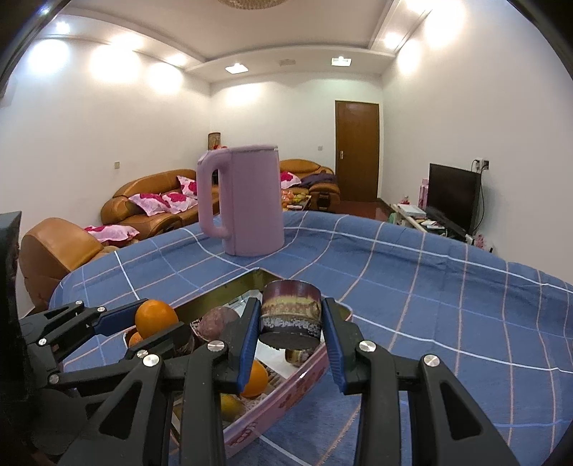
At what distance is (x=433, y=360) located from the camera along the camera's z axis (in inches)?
2.36

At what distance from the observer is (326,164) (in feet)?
13.421

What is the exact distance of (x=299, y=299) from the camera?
10.7 cm

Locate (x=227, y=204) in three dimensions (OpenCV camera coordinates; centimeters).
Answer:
(-11.4, -7.9, 39.8)

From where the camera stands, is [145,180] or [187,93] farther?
[187,93]

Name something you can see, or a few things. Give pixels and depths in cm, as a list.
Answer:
- purple stub (290, 314): 10.1 cm

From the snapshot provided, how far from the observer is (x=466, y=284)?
269 millimetres

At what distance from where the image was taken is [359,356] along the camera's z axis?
7.1 centimetres

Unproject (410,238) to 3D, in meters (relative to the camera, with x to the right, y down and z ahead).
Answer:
(0.222, -0.015, 0.358)

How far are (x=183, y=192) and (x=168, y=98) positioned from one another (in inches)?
69.95

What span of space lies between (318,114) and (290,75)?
105.1 cm

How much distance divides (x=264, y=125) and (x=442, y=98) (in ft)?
11.038

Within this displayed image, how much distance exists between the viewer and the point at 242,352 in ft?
0.250

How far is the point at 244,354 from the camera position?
7.6 cm

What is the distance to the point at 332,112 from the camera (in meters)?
3.673

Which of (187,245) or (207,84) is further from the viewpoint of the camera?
(207,84)

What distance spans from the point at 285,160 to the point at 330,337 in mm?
4149

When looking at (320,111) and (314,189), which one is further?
(320,111)
